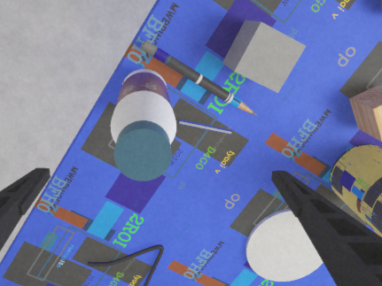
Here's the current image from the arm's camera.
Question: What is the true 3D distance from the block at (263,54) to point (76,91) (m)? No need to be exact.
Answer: 0.89 metres

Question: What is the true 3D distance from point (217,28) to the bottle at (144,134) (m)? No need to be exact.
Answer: 0.16 metres

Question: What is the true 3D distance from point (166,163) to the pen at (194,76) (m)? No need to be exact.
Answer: 0.13 metres

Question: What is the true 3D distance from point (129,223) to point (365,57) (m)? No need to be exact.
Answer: 0.28 metres

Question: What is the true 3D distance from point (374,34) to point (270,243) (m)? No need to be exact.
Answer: 0.24 metres

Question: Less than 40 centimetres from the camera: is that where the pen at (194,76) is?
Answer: yes

